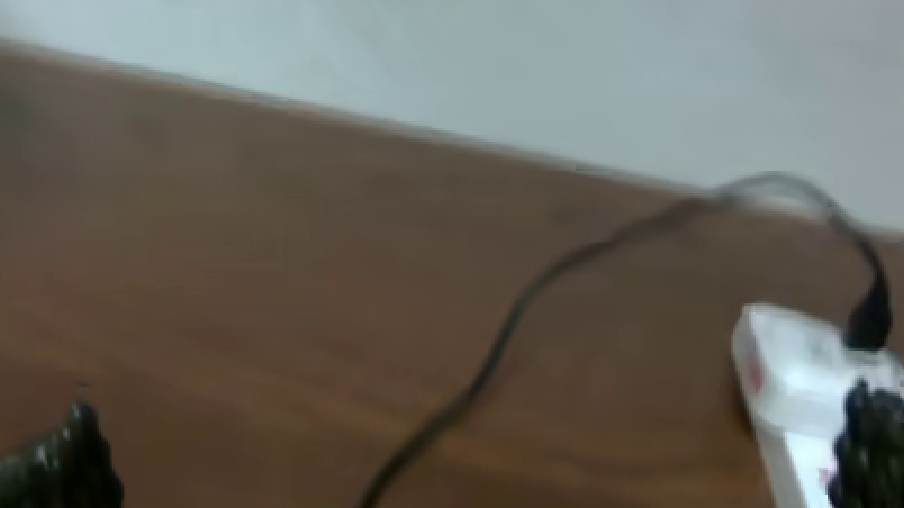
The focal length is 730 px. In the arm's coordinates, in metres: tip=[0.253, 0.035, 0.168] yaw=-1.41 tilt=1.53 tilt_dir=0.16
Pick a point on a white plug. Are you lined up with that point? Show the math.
White plug: at (799, 372)
Spot straight below the gripper: below the image
Offset right in the image ≈ 0.167 m
Offset up in the image ≈ 0.192 m
Image right, in the arm's axes = (cos(yaw), sin(yaw)) = (cos(-1.41), sin(-1.41)) = (0.160, -0.987)
Image up, in the arm's axes = (-sin(yaw), cos(yaw)) = (0.987, 0.160)
Move = offset right * image right + offset up * image up = 0.167 * (0.160, -0.987) + 0.192 * (0.987, 0.160) = (0.216, -0.134) m
Goal = tip + move = (0.253, 0.035) + (0.216, -0.134) = (0.469, -0.099) m
Length of the move = sqrt(0.216^2 + (-0.134)^2) = 0.254 m
Lined up (within 0.02 m)? 0.254 >= 0.02, so no
